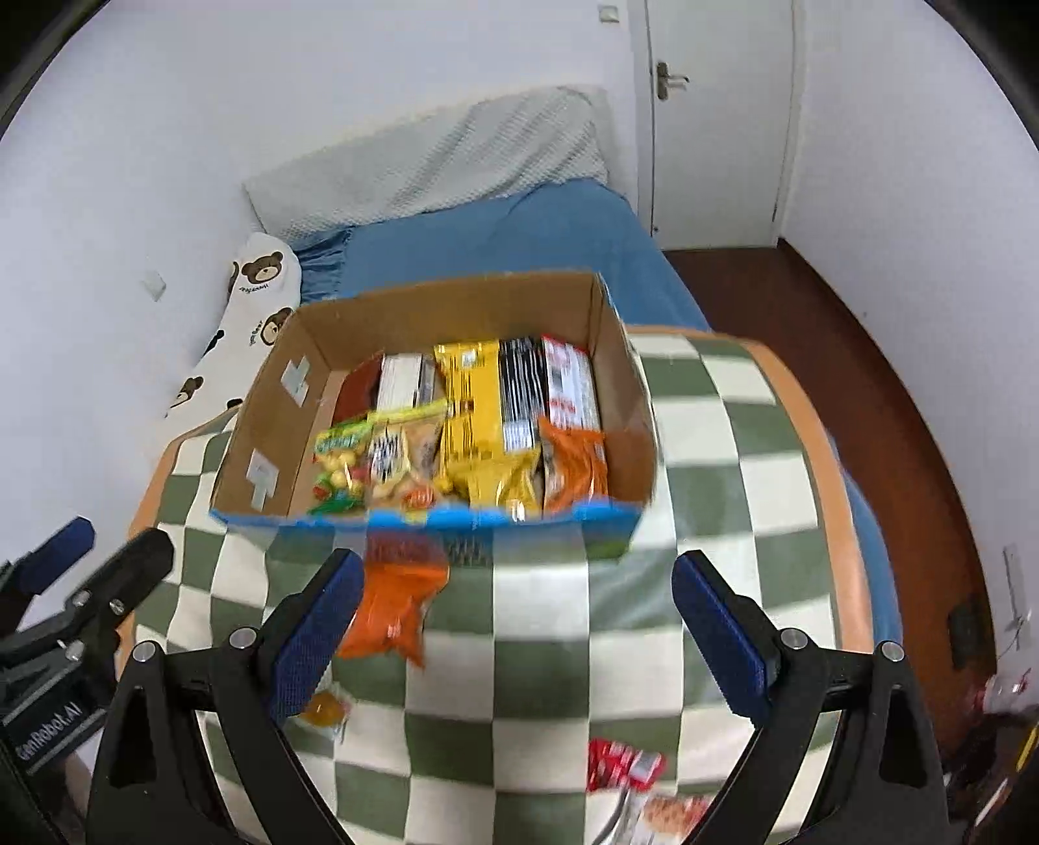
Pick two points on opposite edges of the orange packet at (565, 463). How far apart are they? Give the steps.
Actual span ≈ 4.9 cm
Opposite edges: (544, 465), (605, 461)
Apparent span = √((605 − 544)² + (465 − 461)²) = 61 px
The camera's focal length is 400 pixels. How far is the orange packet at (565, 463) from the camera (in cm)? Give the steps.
Distance from the camera = focal length × actual span / apparent span = 400 × 4.9 / 61 = 32.1 cm
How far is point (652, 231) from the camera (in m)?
1.665
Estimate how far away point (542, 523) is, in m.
0.230
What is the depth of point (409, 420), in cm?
35.6
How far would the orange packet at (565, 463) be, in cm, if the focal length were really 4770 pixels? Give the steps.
Distance from the camera = focal length × actual span / apparent span = 4770 × 4.9 / 61 = 383.2 cm
